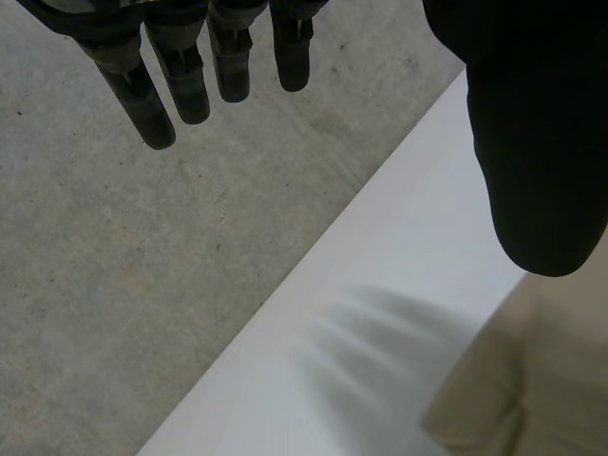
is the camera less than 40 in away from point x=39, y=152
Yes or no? yes
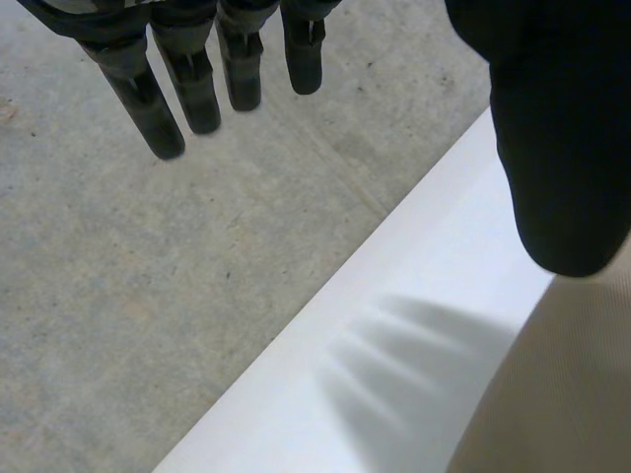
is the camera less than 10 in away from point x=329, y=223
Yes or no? no
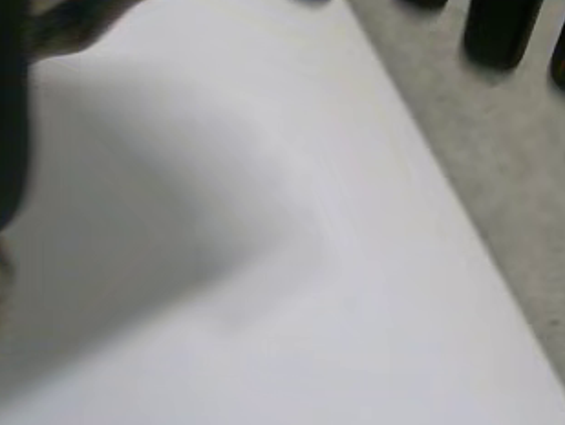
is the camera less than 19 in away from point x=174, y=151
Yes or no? yes
